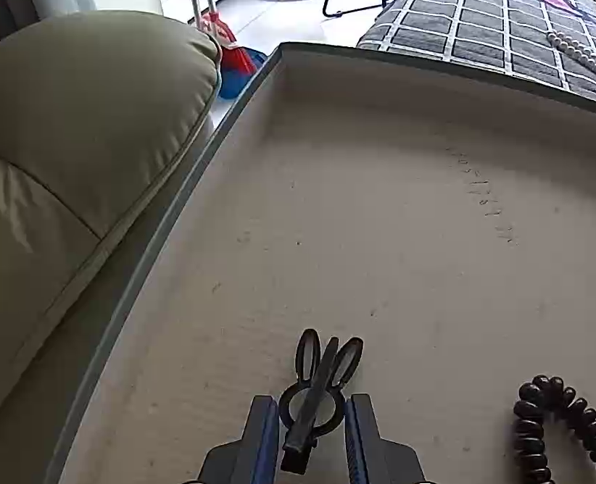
d(the spot at (193, 11), the black hair clip at (320, 385)): 1180 mm
the black hair clip at (320, 385) camera depth: 134 mm
Euclidean distance the spot at (472, 359) to the spot at (590, 290): 66 mm
the spot at (38, 440) depth (from camera): 339 mm
camera range to the spot at (590, 290): 155 mm
the spot at (193, 11) to the spot at (260, 129) depth separation: 858 mm
measured distance the spot at (43, 53) to the spot at (14, 17): 339 mm
measured depth of the spot at (472, 359): 141 mm
